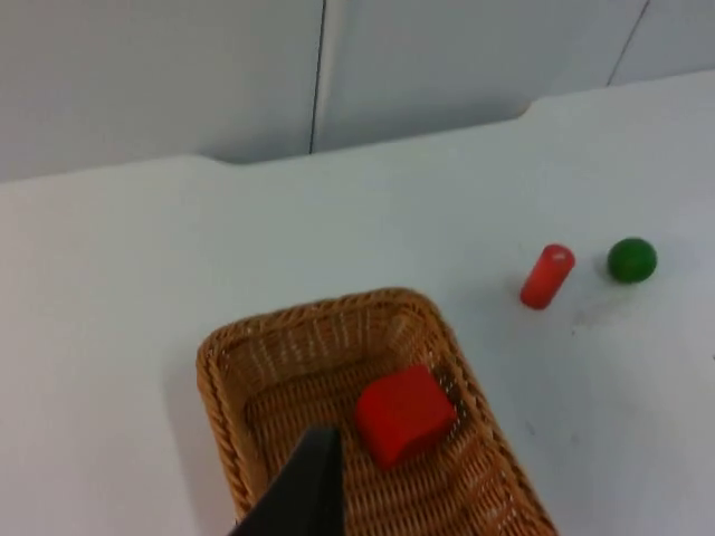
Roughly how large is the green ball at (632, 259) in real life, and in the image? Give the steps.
Real size ~ 4.3 cm
Endpoints: (632, 238), (632, 283)
Size in the image = 283 - 238 = 45 px
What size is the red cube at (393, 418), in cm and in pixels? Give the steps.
Real size ~ 6.7 cm
Endpoints: (362, 435), (443, 393)
Size in the image = sqrt((443 - 362)**2 + (435 - 393)**2) = 91 px
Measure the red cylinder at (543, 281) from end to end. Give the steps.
Real size ~ 6.6 cm
Endpoints: (529, 306), (565, 246)
Size in the image = sqrt((565 - 529)**2 + (306 - 246)**2) = 70 px
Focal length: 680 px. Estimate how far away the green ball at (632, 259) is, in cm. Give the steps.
Distance = focal length * real size / size in the image = 680 * 4.3 / 45 = 65.0 cm
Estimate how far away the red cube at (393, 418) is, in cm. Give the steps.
Distance = focal length * real size / size in the image = 680 * 6.7 / 91 = 50.1 cm
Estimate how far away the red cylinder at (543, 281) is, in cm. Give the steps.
Distance = focal length * real size / size in the image = 680 * 6.6 / 70 = 64.1 cm
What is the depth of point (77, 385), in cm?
52.5
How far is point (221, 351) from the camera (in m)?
0.488
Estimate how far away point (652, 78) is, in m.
0.918
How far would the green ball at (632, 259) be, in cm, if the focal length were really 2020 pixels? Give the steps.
Distance = focal length * real size / size in the image = 2020 * 4.3 / 45 = 193.0 cm
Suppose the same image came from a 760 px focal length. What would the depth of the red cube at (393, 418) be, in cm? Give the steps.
Distance = focal length * real size / size in the image = 760 * 6.7 / 91 = 56.0 cm
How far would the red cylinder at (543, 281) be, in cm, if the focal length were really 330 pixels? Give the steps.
Distance = focal length * real size / size in the image = 330 * 6.6 / 70 = 31.1 cm
